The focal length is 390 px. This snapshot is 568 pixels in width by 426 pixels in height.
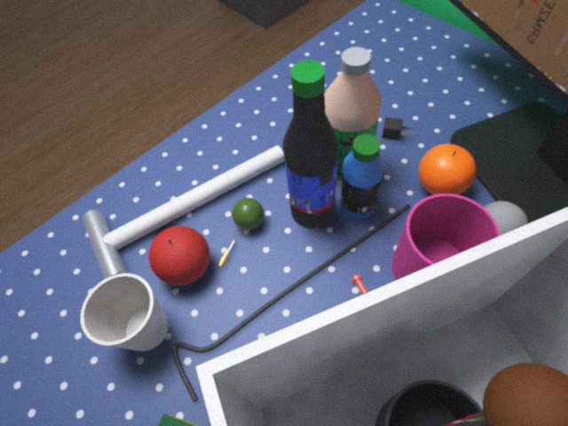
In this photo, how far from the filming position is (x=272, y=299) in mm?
473

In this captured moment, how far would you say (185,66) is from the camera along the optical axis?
2054 mm

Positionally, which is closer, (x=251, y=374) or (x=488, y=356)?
(x=251, y=374)

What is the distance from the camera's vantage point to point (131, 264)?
519 mm

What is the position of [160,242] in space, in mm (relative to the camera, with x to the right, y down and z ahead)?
(-144, 35, 457)

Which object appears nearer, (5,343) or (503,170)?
(5,343)

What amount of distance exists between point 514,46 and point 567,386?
432mm

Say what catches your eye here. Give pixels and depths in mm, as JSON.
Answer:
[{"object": "hammer", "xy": [168, 212], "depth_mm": 529}, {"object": "ball", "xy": [248, 213], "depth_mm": 498}, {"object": "cup", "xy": [124, 314], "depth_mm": 465}, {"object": "bottle", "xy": [361, 177], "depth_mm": 451}]

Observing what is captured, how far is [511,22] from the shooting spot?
0.496 m

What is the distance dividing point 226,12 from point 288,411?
7.654 ft

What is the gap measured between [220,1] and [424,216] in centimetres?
230.6

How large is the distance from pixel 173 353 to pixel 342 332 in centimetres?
25.5

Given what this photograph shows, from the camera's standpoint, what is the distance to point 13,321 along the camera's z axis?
1.610 feet

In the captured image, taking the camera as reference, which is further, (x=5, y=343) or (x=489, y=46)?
(x=489, y=46)

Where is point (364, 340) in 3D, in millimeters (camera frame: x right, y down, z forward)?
(67, 107, 329)

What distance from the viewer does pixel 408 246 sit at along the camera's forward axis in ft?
1.325

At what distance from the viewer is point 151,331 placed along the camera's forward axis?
0.417 meters

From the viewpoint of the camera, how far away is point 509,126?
1.886 ft
